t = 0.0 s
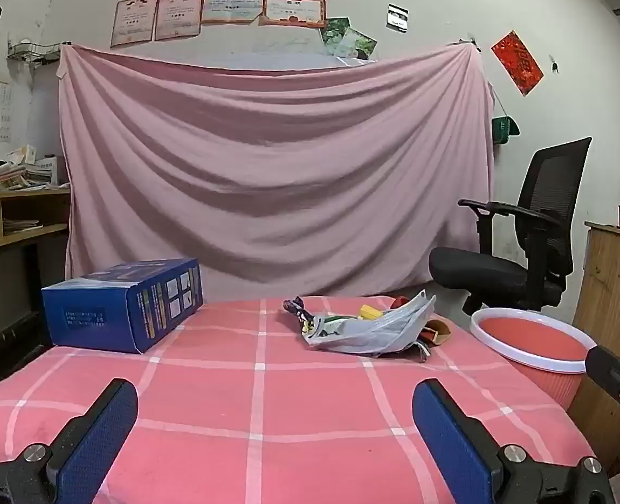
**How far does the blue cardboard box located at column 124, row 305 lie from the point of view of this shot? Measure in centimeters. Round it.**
29

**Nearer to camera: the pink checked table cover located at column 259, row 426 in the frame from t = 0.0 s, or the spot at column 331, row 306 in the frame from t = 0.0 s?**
pink checked table cover located at column 259, row 426 in the frame from t = 0.0 s

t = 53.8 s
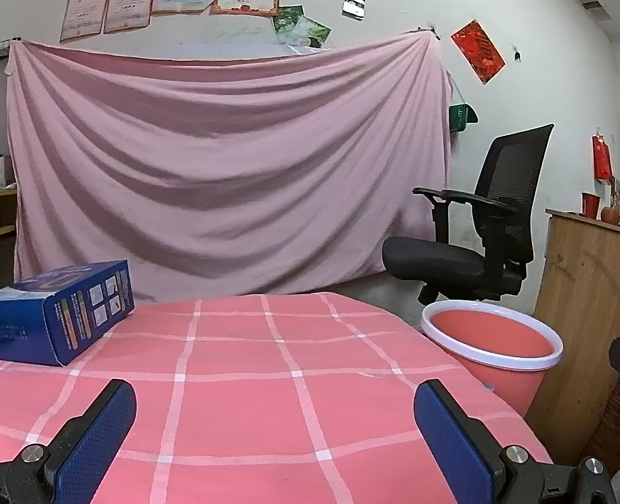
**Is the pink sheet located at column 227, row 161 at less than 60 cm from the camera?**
no

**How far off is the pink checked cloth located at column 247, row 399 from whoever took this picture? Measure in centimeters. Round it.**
24

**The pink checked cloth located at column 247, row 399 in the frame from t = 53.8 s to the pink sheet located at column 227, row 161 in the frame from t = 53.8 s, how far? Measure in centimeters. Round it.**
103

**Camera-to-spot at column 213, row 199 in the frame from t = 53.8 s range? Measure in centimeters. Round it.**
115

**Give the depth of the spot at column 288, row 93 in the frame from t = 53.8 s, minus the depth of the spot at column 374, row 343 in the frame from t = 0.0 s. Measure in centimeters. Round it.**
84

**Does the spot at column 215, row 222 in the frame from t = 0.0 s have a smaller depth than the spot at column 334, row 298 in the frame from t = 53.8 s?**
no

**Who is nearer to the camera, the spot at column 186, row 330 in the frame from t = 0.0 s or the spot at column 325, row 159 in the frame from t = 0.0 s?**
spot at column 186, row 330 in the frame from t = 0.0 s

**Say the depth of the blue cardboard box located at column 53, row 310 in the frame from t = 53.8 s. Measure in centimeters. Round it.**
24

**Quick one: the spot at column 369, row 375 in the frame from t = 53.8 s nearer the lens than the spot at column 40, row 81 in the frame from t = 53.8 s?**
yes

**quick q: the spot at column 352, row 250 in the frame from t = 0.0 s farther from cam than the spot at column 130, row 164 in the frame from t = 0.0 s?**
yes

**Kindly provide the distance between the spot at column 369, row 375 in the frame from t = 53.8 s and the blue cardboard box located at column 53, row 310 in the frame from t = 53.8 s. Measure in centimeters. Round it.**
31

